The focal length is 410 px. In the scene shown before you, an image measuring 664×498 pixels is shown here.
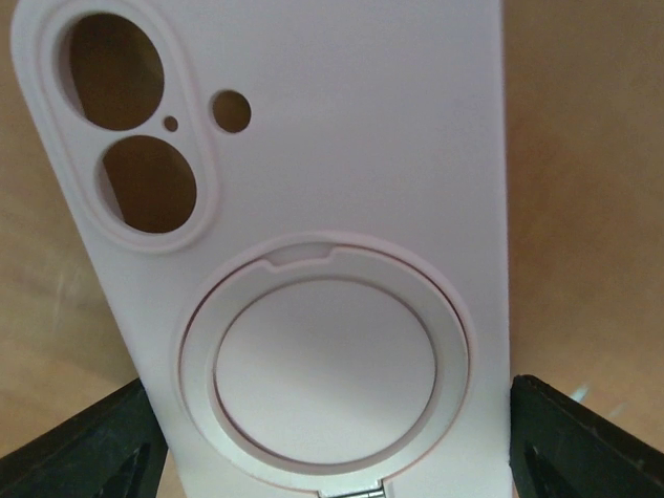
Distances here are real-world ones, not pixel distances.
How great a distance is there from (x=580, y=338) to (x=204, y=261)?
0.09m

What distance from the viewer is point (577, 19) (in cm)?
7.6

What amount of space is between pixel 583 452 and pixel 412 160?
54 mm

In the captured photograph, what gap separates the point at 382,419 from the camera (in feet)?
0.28

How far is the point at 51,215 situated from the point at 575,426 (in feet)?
0.34

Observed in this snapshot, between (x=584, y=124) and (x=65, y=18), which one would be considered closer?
(x=65, y=18)

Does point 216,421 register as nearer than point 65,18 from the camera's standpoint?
No

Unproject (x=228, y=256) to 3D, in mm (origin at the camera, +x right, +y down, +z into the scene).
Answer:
(-18, 1, 73)

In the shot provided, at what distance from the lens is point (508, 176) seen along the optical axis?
0.09 metres

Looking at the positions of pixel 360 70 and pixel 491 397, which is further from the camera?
pixel 491 397

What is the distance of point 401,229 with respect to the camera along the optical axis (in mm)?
72

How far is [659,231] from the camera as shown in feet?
0.30

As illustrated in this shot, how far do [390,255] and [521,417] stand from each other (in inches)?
1.81

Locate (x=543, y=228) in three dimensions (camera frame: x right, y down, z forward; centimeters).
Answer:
(4.6, -0.5, 8.9)

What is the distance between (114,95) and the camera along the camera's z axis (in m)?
0.07

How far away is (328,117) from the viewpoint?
6.6cm

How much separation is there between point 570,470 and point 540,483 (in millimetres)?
13

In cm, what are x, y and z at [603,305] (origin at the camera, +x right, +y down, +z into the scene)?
(6.4, 1.3, 9.7)

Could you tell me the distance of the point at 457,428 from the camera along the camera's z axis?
3.38 inches

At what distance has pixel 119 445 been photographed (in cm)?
7.3
